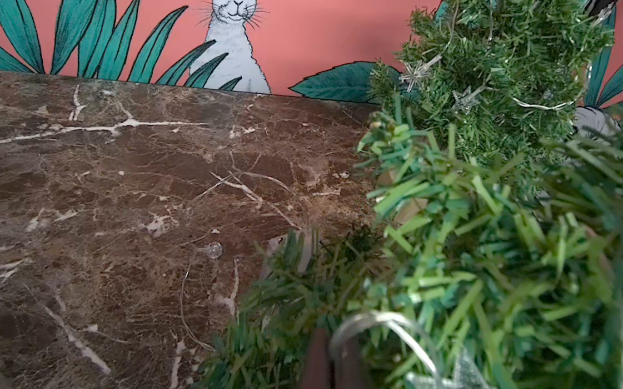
Looking through the camera, point x=342, y=380 is about 8.1 centimeters away.
The estimated distance from point x=185, y=193 to point x=93, y=360 is 18.5 centimeters.
In this image, the depth of point x=93, y=360 is roughly 35.4 centimeters.
Point x=185, y=193 sits 47.7 centimeters from the camera.
From where the picture was taken, point x=47, y=108 is about 49.6 centimeters away.
In this photo, of point x=515, y=60 and point x=296, y=162, the one closer to the camera is point x=515, y=60.
The real-world distance between point x=519, y=105 and point x=47, y=108 is approximately 57.1 centimeters.
From the viewpoint of this photo, point x=519, y=105 is 35.8 centimeters away.
